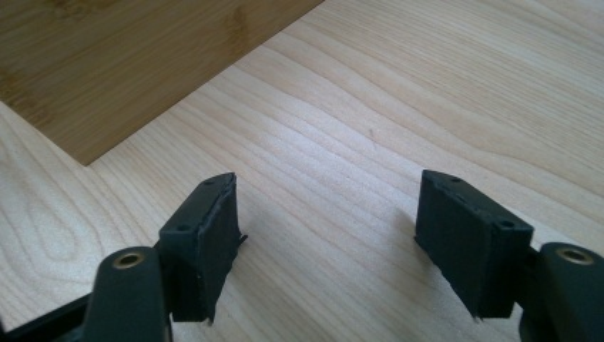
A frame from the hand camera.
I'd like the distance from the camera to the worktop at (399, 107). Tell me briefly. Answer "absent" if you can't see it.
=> Depth: 0.133 meters.
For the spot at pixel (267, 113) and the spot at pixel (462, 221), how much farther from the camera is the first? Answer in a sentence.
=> The spot at pixel (267, 113) is farther by 0.062 meters.
